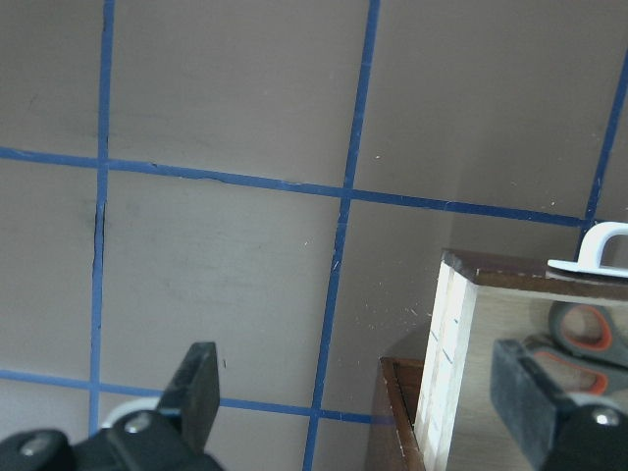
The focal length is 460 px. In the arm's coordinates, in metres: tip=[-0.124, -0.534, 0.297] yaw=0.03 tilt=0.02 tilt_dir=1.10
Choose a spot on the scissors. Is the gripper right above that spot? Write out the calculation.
Scissors: at (596, 358)
Spot straight below the gripper: (337, 217)
Gap right in the picture ≈ 0.185 m
Gap up in the picture ≈ -0.088 m
Picture right, in the arm's axes = (cos(yaw), sin(yaw)) = (cos(0.03), sin(0.03)) = (1.000, 0.030)
Picture up, in the arm's axes = (-sin(yaw), cos(yaw)) = (-0.030, 1.000)
Move = gap right × picture right + gap up × picture up = 0.185 × (1.000, 0.030) + (-0.088) × (-0.030, 1.000) = (0.188, -0.082) m
Target = tip + move = (-0.124, -0.534) + (0.188, -0.082) = (0.064, -0.616) m
Distance to move = √(0.188² + (-0.082)²) = 0.205 m
Lined up (within 0.02 m)? 0.205 ≥ 0.02, so no
